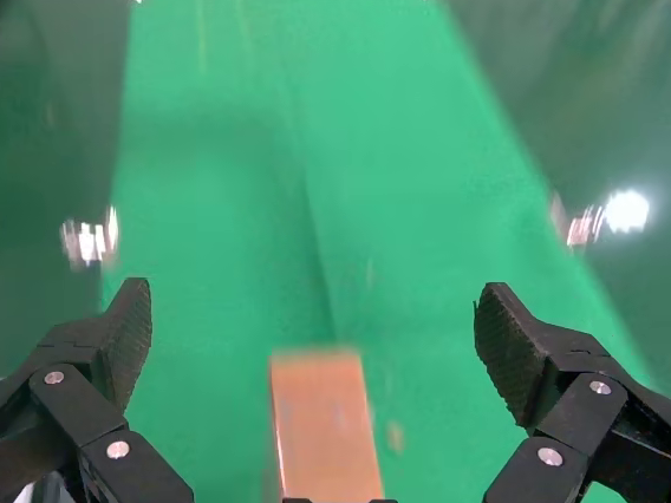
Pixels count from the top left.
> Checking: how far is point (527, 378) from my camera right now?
roughly 123 millimetres
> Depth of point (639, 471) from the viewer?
roughly 97 millimetres
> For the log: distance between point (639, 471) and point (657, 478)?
roughly 3 millimetres
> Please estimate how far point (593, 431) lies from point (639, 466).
roughly 15 millimetres
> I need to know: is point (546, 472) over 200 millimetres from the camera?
no
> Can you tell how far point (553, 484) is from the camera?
roughly 77 millimetres
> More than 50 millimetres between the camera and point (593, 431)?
yes
